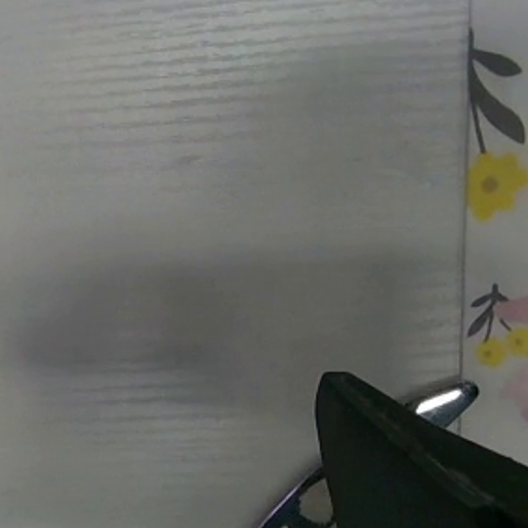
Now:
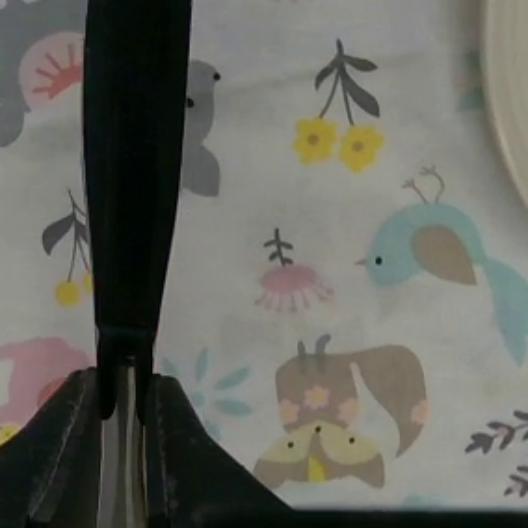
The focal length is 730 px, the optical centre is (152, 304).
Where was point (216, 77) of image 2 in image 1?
out of view
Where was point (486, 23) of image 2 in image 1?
out of view
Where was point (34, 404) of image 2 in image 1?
out of view
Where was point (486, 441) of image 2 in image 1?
out of view
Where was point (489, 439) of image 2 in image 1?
out of view
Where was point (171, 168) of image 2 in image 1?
moved
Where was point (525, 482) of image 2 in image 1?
out of view
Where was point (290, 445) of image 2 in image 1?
out of view
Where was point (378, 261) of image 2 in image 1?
out of view
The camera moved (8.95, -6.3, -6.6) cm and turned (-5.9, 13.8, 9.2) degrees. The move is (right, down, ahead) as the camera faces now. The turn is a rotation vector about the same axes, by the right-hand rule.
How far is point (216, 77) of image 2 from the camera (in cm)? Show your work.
Match in image 1: out of view, so can't triangulate
Estimated depth ≈ 21.0 cm
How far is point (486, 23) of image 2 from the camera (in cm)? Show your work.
Match in image 1: out of view, so can't triangulate
Estimated depth ≈ 20.7 cm
